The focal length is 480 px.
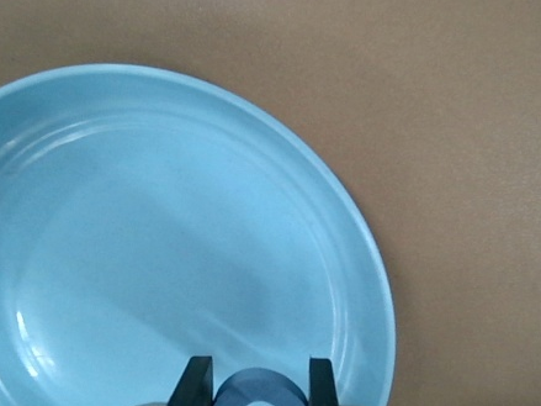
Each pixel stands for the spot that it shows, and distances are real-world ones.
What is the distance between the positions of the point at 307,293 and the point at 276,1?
0.361 feet

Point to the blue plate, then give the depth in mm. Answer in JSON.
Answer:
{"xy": [77, 237], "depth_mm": 197}

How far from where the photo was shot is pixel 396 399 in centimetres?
19.5

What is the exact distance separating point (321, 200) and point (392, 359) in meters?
0.06

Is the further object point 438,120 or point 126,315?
point 126,315

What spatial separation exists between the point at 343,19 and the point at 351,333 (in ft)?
0.38

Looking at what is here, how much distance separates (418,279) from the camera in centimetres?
18.5

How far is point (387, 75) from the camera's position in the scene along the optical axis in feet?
0.57

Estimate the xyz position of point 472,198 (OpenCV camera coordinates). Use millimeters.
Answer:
(77, -2, 178)

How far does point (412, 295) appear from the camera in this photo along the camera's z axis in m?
0.19

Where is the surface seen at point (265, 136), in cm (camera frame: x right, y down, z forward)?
(-0.2, -2.3, 16.4)

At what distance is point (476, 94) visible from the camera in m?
0.17

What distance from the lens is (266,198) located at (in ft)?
0.60

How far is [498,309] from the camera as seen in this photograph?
0.601 ft

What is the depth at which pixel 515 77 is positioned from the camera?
0.17m

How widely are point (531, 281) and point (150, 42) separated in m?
0.17

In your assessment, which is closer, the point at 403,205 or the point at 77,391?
the point at 403,205
